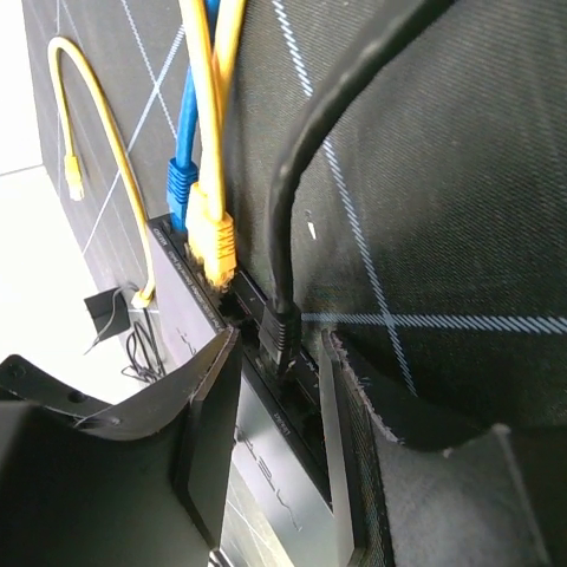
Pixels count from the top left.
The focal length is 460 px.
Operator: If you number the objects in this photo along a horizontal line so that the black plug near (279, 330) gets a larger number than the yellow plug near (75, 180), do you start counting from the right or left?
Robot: left
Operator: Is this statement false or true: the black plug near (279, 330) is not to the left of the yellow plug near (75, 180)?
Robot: true
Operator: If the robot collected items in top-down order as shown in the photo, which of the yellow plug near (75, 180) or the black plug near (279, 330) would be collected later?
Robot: the black plug
